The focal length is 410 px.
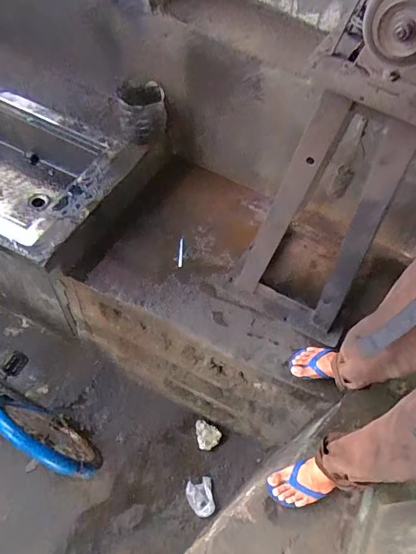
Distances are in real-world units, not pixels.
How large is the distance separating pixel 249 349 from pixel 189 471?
0.92 m

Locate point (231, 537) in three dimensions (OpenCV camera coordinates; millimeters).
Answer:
(62, 680, 1045)

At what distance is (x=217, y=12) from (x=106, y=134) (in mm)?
609

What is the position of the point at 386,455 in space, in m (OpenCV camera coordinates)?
(0.316, 0.319, 0.709)

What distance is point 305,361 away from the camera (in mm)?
1279

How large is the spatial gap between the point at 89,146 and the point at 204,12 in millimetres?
659

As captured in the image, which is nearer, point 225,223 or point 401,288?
point 401,288

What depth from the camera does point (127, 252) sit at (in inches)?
69.65

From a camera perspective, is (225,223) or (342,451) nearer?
(342,451)

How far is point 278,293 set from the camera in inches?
56.72

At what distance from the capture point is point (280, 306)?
1.43m

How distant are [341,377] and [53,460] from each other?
105.0cm

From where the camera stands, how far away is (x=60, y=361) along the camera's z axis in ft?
7.32

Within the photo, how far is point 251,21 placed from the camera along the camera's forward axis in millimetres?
1328

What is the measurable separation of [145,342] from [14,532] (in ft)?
3.37

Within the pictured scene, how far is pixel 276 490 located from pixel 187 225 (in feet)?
3.44

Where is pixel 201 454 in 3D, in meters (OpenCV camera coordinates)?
(-0.033, 0.865, 1.973)

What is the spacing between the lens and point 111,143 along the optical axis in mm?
1674

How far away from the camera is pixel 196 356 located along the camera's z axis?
152.5 cm

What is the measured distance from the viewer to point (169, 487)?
190.9 cm

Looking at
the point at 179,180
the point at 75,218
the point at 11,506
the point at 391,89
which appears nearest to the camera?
the point at 391,89

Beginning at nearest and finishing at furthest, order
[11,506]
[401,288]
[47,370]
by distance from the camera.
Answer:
[401,288] → [11,506] → [47,370]

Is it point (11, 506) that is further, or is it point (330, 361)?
point (11, 506)
